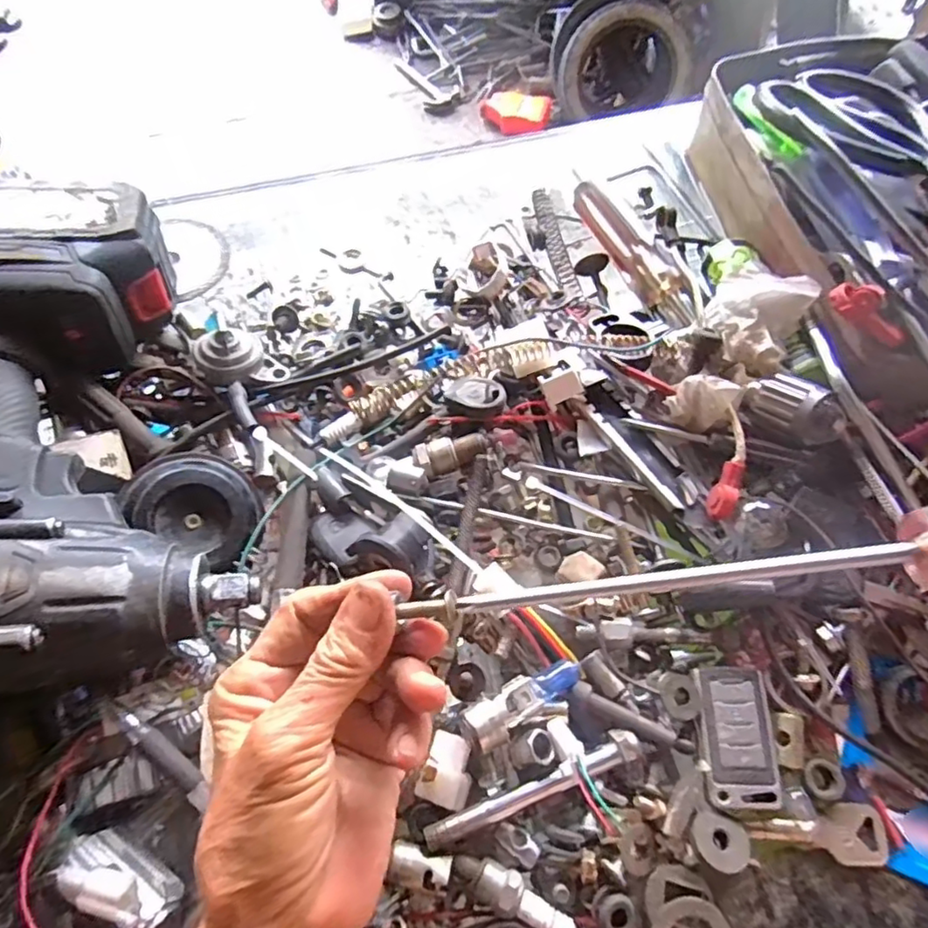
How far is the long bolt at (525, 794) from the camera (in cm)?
26.5
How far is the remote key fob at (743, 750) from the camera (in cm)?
27.4
